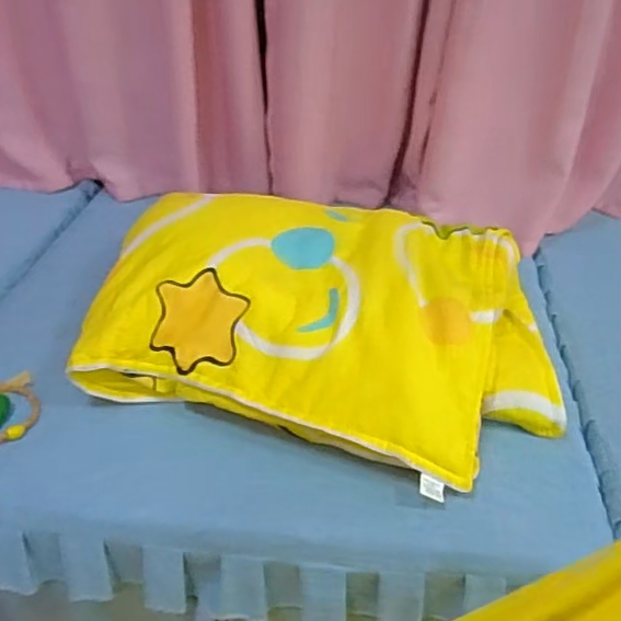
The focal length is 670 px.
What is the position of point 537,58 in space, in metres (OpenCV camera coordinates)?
(0.453, -0.502, 1.335)

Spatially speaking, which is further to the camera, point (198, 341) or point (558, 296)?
point (558, 296)

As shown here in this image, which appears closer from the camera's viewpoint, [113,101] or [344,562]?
[344,562]

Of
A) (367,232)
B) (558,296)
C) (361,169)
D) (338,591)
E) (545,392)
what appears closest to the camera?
(338,591)

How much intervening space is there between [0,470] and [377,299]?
1.950 ft

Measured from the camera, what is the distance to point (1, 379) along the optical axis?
1.101 meters

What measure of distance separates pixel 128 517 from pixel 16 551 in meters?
0.166

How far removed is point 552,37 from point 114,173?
1051 millimetres

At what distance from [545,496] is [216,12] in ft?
3.751

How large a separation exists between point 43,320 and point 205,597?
606 mm

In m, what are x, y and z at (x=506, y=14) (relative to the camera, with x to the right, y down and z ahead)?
(0.380, -0.571, 1.300)

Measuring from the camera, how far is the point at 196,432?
0.990 m

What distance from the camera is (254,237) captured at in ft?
3.694

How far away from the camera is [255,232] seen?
1139 millimetres

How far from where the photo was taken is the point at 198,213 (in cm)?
116.4

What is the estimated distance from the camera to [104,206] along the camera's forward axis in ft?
5.473

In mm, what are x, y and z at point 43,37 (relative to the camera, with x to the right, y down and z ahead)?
(-600, -613, 1554)

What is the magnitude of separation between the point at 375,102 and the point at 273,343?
762 mm

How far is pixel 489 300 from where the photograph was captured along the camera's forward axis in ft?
3.407

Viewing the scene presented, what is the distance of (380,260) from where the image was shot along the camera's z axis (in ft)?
3.587

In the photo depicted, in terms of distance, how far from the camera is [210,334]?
100.9cm

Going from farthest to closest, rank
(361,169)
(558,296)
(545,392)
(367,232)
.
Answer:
(361,169) → (558,296) → (367,232) → (545,392)

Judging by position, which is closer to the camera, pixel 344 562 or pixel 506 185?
pixel 344 562
